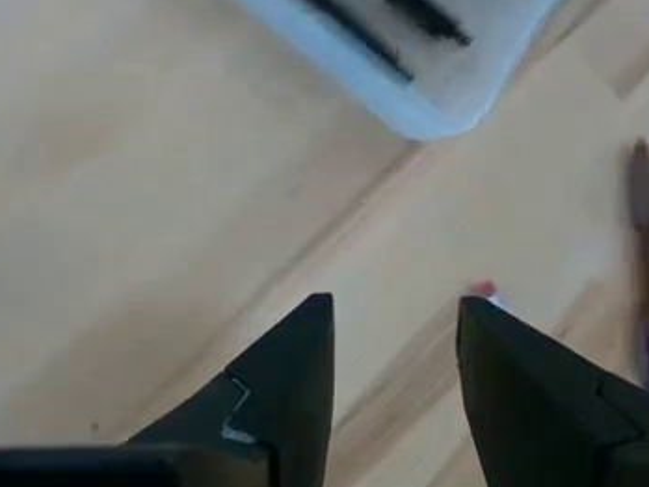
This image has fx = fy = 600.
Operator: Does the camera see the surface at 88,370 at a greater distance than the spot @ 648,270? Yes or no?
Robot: No
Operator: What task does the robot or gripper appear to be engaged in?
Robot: It appears to be positioning its open jaws near a small object, possibly to pick it up.
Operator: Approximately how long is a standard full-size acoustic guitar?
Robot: A standard full-size acoustic guitar is approximately one meter long.
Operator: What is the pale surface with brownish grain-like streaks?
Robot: A wooden surface, such as a tabletop.
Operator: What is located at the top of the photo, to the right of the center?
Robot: It is part of a pale, translucent tray or container with dark items inside.
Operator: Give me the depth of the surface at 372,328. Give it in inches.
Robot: Looks like 9.5 inches.
